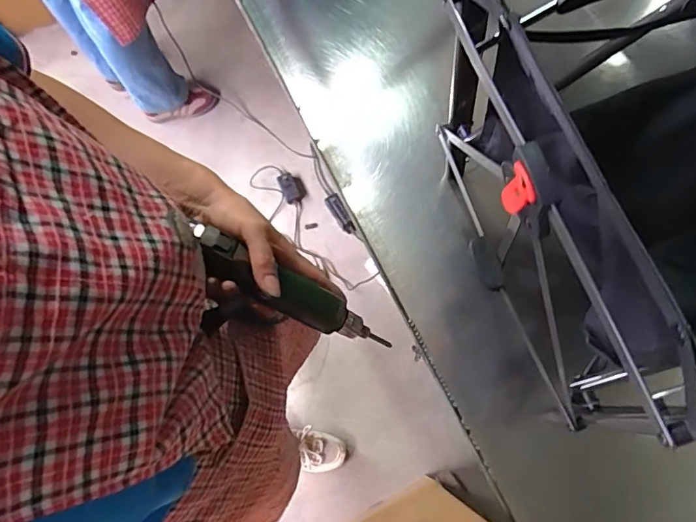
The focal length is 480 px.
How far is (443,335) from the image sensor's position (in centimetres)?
74.8

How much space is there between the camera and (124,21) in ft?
3.906

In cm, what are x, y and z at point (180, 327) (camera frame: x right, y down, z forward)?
(-10.3, 4.1, 30.1)

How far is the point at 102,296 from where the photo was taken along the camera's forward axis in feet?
0.760

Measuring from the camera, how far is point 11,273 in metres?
0.199

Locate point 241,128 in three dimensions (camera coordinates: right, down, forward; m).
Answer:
(-0.348, -0.435, 1.601)

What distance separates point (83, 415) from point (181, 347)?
0.072m

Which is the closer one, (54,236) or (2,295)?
(2,295)

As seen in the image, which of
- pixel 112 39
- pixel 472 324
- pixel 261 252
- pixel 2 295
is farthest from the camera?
pixel 112 39

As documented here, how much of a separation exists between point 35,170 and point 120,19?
115.7cm

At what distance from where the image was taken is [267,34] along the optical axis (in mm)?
845

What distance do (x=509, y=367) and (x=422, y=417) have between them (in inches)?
26.21

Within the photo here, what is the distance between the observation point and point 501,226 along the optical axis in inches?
30.69

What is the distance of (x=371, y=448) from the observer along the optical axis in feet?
4.254

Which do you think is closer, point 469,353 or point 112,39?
point 469,353

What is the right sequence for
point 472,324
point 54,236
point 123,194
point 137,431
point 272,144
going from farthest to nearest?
point 272,144
point 472,324
point 123,194
point 137,431
point 54,236

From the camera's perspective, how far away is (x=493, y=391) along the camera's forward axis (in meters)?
0.702

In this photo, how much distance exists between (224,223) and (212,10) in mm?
1768

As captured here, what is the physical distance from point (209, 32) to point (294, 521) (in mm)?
1723

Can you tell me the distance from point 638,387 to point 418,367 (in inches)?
41.20

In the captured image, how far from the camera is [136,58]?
134.7 cm

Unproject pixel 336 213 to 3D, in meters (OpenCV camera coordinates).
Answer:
(-0.035, -0.148, 1.496)
